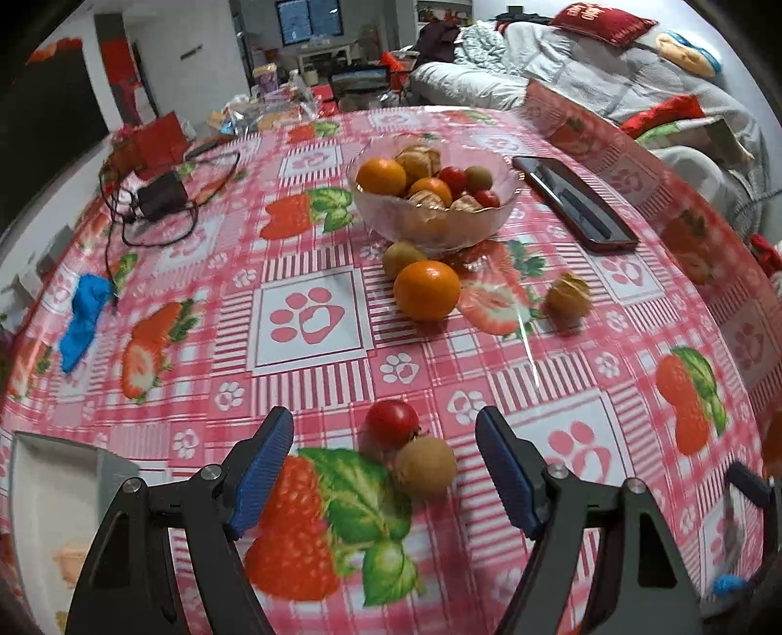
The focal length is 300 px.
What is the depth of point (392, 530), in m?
0.11
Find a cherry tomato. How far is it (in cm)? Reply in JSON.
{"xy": [392, 421], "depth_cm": 12.3}
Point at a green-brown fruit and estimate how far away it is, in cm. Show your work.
Position in the image: (401, 257)
Edges: (382, 268), (415, 248)
Apparent size = √((415 - 382)² + (268 - 248)²) = 39 px
Physical size ≈ 2.3 cm
Depth = focal length × physical size / apparent size = 300 × 2.3 / 39 = 17.7 cm
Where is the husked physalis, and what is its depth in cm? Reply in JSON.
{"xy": [568, 294], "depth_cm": 15.0}
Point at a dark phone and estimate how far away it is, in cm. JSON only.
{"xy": [574, 202], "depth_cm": 22.4}
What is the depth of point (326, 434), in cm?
13.9
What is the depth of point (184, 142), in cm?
186.1
